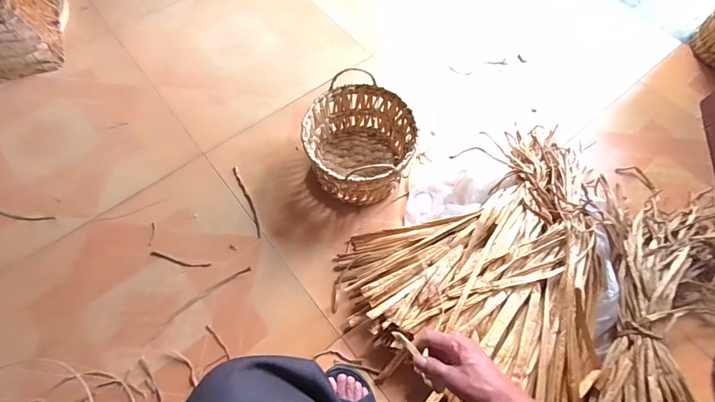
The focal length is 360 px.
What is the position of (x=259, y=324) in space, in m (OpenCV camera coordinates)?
(-0.212, 0.269, 0.779)

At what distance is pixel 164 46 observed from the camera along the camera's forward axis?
1101 mm

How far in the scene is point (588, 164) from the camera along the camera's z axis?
3.180 feet

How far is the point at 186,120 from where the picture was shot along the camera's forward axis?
99.6 centimetres

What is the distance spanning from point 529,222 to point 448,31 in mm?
778

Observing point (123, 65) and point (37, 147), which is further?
point (123, 65)

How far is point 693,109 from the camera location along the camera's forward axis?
106.8 cm

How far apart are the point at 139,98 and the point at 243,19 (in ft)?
1.34

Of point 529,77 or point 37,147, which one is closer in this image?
point 37,147

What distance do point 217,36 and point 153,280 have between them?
29.68 inches

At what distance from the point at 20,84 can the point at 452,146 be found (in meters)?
1.22

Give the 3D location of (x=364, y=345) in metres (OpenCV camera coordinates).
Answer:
(0.014, 0.307, 0.760)

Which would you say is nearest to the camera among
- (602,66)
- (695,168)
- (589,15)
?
(695,168)

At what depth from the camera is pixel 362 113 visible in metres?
0.93

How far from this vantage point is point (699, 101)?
1.07m

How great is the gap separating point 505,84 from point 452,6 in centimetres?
43.0

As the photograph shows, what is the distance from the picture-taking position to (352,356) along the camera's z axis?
2.479ft

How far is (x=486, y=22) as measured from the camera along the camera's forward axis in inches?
48.18

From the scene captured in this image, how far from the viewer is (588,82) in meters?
1.09

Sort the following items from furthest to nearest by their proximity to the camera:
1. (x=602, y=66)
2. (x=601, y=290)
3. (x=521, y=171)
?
(x=602, y=66) > (x=521, y=171) > (x=601, y=290)

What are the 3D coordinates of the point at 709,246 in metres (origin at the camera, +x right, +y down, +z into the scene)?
(0.809, 0.105, 0.824)

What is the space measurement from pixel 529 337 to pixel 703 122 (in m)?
0.92

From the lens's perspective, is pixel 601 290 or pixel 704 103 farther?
pixel 704 103
